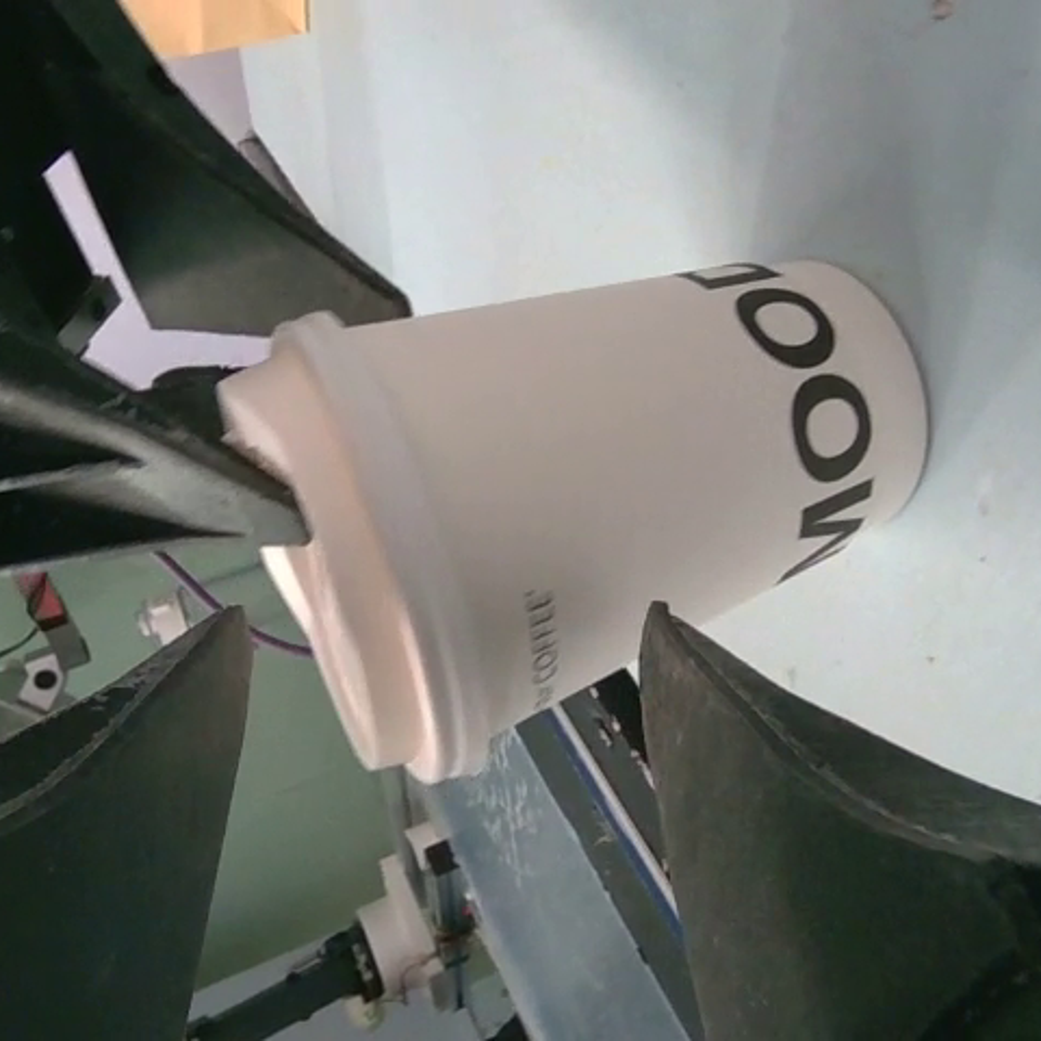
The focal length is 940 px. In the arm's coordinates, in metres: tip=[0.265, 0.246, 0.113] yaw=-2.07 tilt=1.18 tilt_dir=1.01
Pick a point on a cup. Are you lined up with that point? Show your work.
Cup: at (569, 456)
Spot straight below the gripper: (557, 588)
Offset right in the picture: about -0.012 m
Offset up in the picture: about 0.017 m
Picture right, in the arm's axes = (cos(yaw), sin(yaw)) = (cos(-2.07), sin(-2.07)) = (-0.479, -0.878)
Picture up, in the arm's axes = (-sin(yaw), cos(yaw)) = (0.878, -0.479)
Move = offset right * picture right + offset up * picture up = -0.012 * (-0.479, -0.878) + 0.017 * (0.878, -0.479) = (0.021, 0.002) m
Goal = tip + move = (0.265, 0.246) + (0.021, 0.002) = (0.286, 0.248) m
Length of the move = sqrt(0.021^2 + 0.002^2) = 0.021 m
Lined up (within 0.02 m)? 0.021 >= 0.02, so no
